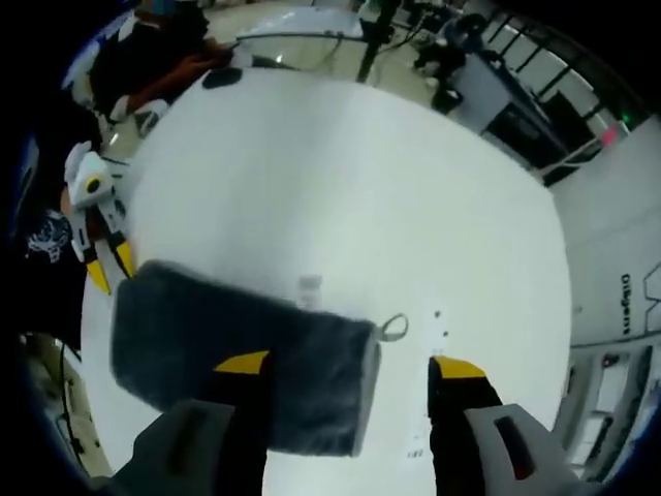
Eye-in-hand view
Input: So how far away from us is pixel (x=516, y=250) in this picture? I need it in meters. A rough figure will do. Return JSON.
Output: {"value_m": 0.37}
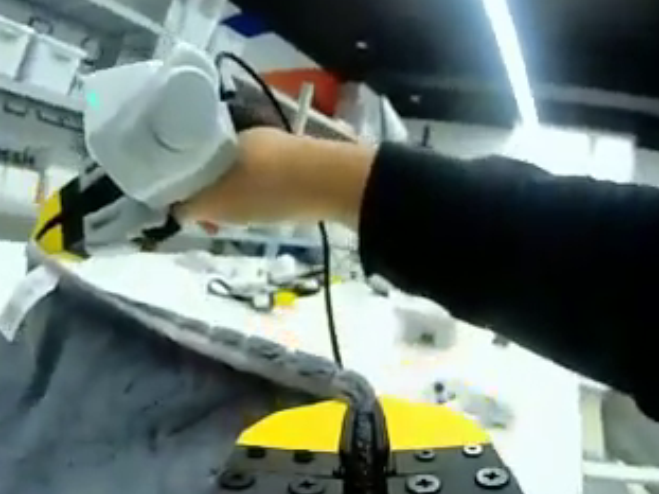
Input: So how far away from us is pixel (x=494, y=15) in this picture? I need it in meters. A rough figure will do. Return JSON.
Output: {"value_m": 2.79}
